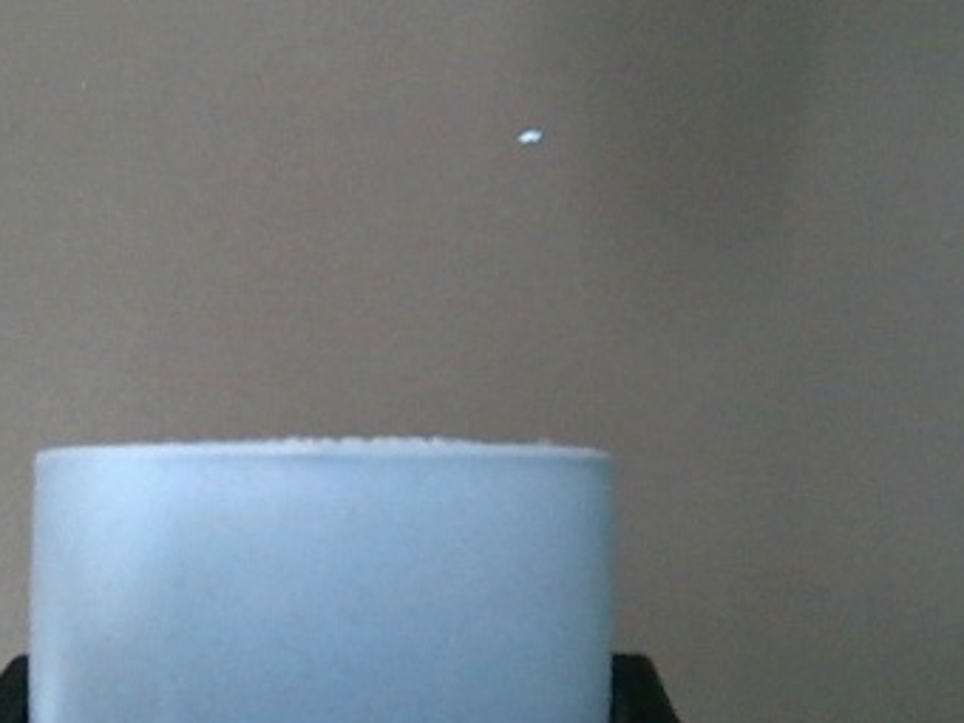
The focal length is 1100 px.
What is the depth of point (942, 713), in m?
0.44
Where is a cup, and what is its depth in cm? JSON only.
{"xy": [321, 662], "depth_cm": 10.5}
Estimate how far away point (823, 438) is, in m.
0.43
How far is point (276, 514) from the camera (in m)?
0.11
